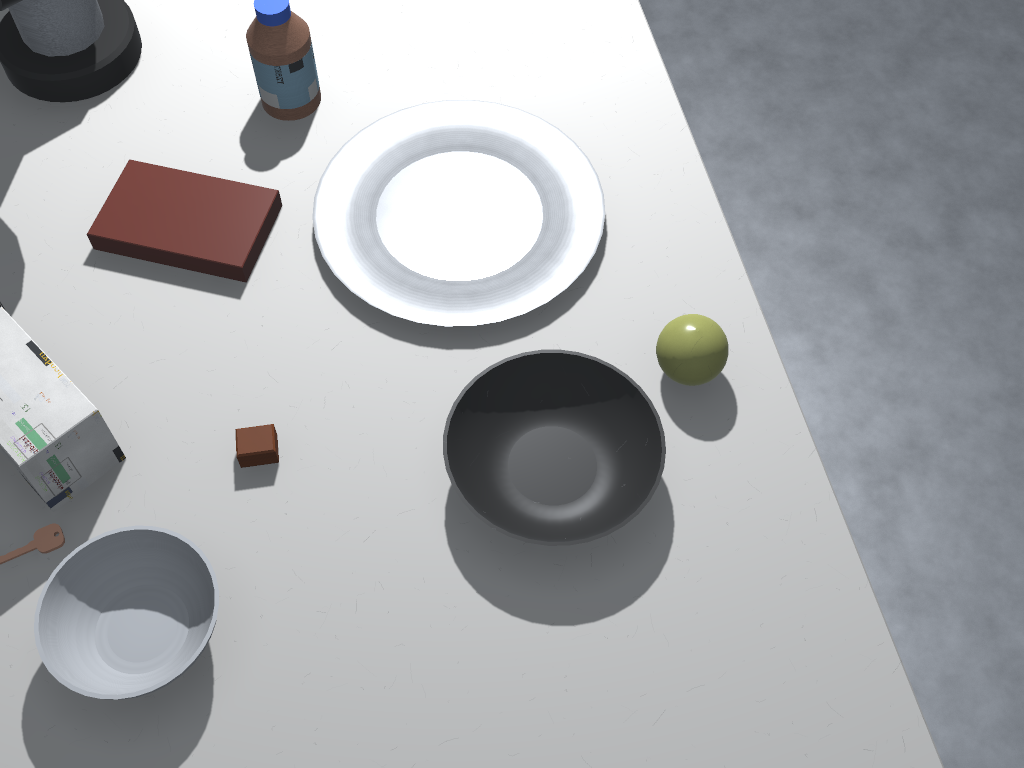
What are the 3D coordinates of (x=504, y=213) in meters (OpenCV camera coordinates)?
(-0.007, -0.149, 1.028)

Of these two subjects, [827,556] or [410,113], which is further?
[410,113]

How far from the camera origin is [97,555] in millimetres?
829

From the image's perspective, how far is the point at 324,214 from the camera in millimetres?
1014

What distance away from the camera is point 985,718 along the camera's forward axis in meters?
1.43

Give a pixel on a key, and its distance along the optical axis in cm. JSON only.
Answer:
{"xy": [39, 542], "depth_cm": 86.3}

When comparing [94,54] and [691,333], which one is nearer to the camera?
[691,333]

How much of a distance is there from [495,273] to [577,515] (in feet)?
0.77

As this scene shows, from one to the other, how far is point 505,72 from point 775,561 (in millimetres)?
541

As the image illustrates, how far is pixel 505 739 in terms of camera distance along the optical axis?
79.5 cm

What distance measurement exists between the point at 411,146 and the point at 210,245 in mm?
205

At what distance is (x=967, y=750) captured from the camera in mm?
1411

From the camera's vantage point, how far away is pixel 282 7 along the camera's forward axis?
1004mm

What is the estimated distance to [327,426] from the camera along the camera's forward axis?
0.92m

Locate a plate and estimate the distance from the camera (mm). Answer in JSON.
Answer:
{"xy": [458, 213], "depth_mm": 1028}

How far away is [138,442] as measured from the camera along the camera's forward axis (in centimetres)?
91.2

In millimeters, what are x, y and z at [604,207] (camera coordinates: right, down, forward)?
(80, -153, 1019)

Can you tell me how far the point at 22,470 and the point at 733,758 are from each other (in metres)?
0.53

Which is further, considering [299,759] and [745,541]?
[745,541]
